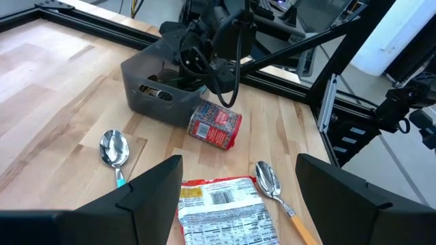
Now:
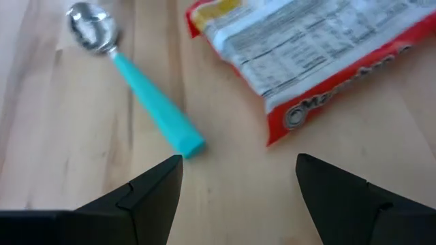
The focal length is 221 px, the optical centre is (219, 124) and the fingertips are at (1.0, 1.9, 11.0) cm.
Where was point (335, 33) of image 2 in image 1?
[232, 237]
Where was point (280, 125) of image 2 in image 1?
out of view
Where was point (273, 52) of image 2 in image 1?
[203, 233]
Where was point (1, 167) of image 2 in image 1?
out of view
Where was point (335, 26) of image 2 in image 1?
[233, 234]
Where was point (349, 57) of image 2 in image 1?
out of view
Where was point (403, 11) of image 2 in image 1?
[259, 242]
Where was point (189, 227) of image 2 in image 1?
out of view
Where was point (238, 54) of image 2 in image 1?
[187, 226]
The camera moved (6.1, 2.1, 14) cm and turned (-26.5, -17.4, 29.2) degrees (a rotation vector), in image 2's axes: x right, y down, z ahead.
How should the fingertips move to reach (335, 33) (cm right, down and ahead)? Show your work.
Same point in image 1: (232, 237)
Lens distortion: small
Corrected for the turn = (232, 237) rotated by (26.5, 17.4, -29.2) degrees = (325, 97)
Shift in y = 97 - 33 = 64 px
Pixels from centre = 97 - 124 = -27 px
Depth = (focal length * move down - pixels from centre * move ahead) / shift = (221 * 2.1 - (-27) * 14) / 64 = (464.1 - (-378)) / 64 = 842.1 / 64 = 13.2 cm
Right of the camera = (x - centre x) * depth / focal length = (335 - 219) * 13.2 / 221 = 6.9 cm
Down from the camera = (y - centre y) * depth / focal length = (33 - 124) * 13.2 / 221 = -5.4 cm
From the fingertips = (right, down, depth) - fingertips = (6.9, -5.4, 13.2) - (1.0, 1.9, 11.0) = (5.9, -7.3, 2.2) cm
If I closed now, would that point be between the fingertips? no
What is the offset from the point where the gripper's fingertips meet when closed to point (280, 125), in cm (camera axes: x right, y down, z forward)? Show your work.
Same point in image 1: out of view, so can't triangulate
Estimated depth ~ 11.9 cm
Right of the camera = (x - centre x) * depth / focal length = (280 - 219) * 11.9 / 221 = 3.3 cm
Down from the camera = (y - centre y) * depth / focal length = (125 - 124) * 11.9 / 221 = 0.1 cm
From the fingertips = (right, down, depth) - fingertips = (3.3, 0.1, 11.9) - (1.0, 1.9, 11.0) = (2.3, -1.8, 0.9) cm
If I closed now, would that point be between the fingertips? no
